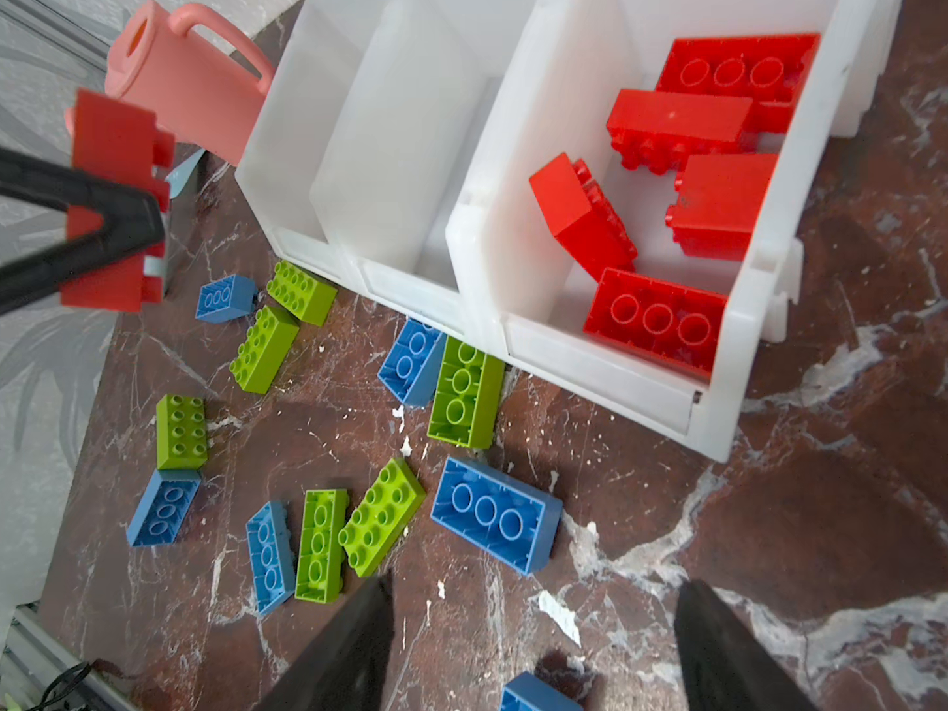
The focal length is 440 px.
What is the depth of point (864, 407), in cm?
17.0
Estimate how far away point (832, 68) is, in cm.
12.8
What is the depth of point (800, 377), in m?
0.18
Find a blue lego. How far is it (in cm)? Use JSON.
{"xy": [538, 708], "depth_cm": 18.6}
